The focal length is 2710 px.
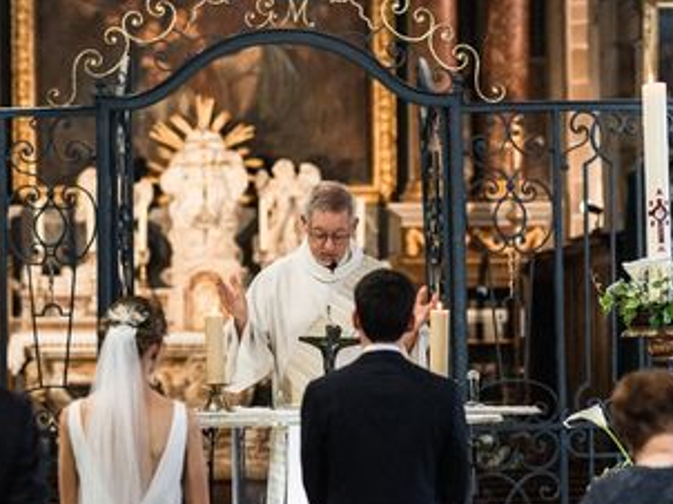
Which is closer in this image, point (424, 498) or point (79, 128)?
point (424, 498)

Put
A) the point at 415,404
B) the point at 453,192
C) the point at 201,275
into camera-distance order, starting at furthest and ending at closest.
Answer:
the point at 201,275 → the point at 453,192 → the point at 415,404

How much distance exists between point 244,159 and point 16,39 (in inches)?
76.8

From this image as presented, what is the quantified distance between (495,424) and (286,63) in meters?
10.3

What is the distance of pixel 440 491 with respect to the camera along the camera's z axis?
778 centimetres

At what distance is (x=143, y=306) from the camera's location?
27.3 ft

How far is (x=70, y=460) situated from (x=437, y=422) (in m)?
1.42

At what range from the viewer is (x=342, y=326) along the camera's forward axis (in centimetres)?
1040

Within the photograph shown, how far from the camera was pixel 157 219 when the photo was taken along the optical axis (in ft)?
64.7

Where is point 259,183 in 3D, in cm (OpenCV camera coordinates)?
(-55, -49, 1940)

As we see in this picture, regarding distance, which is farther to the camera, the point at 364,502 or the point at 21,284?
the point at 21,284

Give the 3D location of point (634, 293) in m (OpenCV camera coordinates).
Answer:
(0.97, 0.13, 8.83)

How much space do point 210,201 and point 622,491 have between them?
43.0ft

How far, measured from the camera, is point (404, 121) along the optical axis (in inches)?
809

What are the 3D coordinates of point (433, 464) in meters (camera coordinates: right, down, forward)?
(0.27, 0.60, 7.69)

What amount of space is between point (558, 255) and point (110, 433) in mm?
2969

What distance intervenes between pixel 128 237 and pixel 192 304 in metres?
7.62

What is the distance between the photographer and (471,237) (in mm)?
18432

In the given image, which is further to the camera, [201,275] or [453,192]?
[201,275]

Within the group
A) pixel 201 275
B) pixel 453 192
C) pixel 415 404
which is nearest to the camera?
pixel 415 404

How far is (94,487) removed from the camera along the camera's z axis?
8.41m

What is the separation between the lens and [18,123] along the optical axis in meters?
19.2

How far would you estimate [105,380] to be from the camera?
328 inches
